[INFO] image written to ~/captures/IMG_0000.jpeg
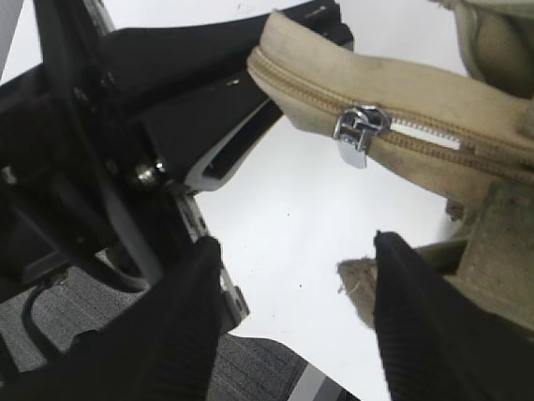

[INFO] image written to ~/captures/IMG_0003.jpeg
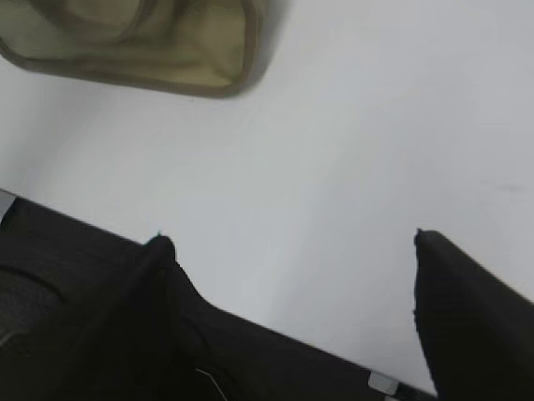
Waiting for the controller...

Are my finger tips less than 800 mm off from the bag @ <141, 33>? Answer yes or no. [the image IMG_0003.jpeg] Yes.
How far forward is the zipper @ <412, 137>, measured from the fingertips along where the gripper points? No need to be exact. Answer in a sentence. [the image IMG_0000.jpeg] The zipper @ <412, 137> lies ahead of the gripper tips, along the gripper axis, by 19 mm.
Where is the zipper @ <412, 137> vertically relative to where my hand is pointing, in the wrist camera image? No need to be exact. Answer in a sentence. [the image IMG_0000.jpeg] The vertical component of the zipper @ <412, 137>'s offset from the gripper axis, in the wrist image, is 30 mm up.
